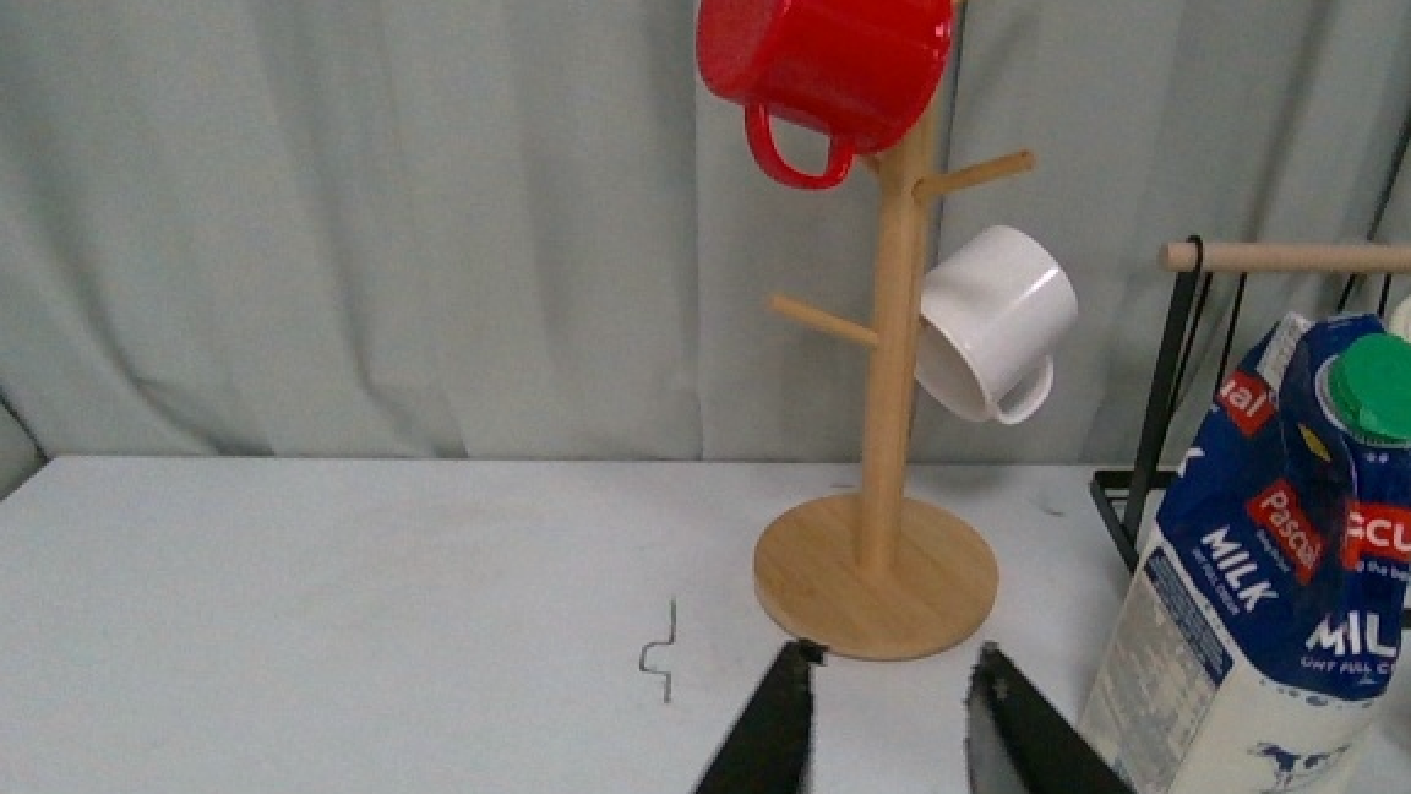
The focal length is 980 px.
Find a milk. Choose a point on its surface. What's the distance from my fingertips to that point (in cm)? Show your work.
Where the fingertips would meet: at (870, 650), depth ~ 10.2 cm
Milk: at (1272, 601), depth ~ 31.8 cm
Forward = object depth - fingertip depth = 31.8 - 10.2 = 21.6 cm
Right of the fingertips ~ 15.0 cm
Down from the fingertips ~ 3.0 cm
Total distance = sqrt(forward**2 + right**2 + down**2) = sqrt(21.6**2 + 15.0**2 + 3.0**2) = 26.5 cm
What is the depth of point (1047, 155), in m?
0.478
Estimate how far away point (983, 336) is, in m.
0.432
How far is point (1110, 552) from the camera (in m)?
0.543
